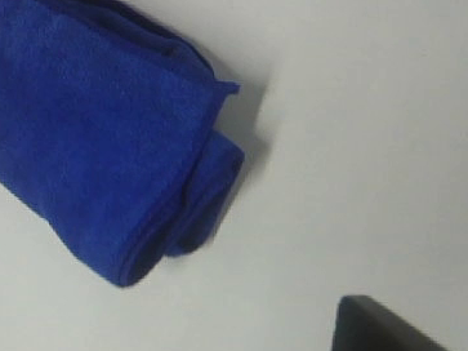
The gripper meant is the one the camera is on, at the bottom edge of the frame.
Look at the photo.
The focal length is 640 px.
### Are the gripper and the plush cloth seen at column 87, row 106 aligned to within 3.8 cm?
Yes

